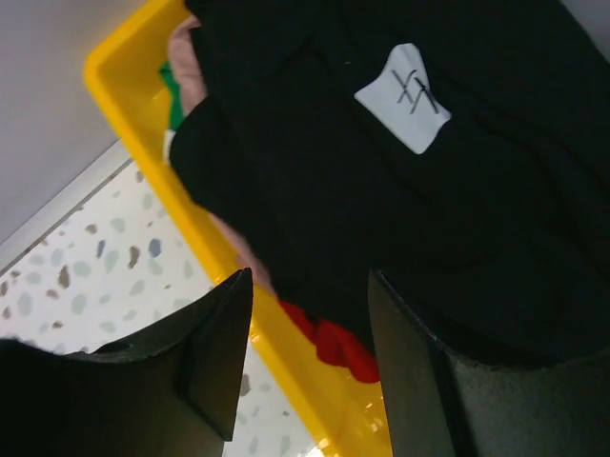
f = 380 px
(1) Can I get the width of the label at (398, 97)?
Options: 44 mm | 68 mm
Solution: 44 mm
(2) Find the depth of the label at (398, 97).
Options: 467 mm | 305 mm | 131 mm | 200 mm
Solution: 200 mm
